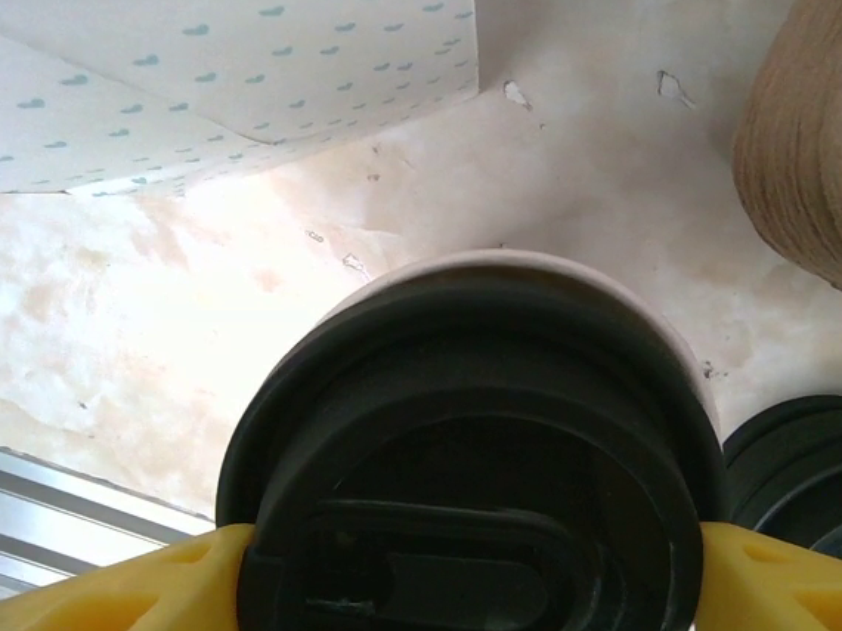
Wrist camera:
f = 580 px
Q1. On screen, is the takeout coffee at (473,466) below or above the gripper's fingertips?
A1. above

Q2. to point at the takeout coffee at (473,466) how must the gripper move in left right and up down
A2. left by 0.1 cm, then up by 1.9 cm

